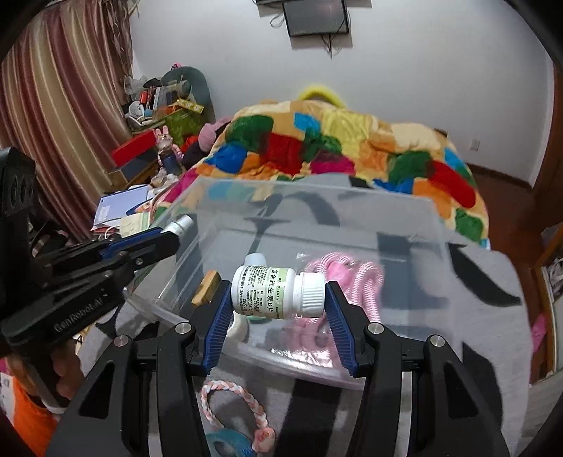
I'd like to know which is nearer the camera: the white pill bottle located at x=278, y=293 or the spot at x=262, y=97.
The white pill bottle located at x=278, y=293
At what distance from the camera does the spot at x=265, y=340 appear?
16.7 cm
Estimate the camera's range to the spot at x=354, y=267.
17.9 cm
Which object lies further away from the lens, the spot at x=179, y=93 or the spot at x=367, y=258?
The spot at x=179, y=93
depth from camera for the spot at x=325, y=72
117.3 cm
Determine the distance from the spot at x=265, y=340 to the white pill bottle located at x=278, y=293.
8.7 cm
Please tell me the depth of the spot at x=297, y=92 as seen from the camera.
134.7 cm
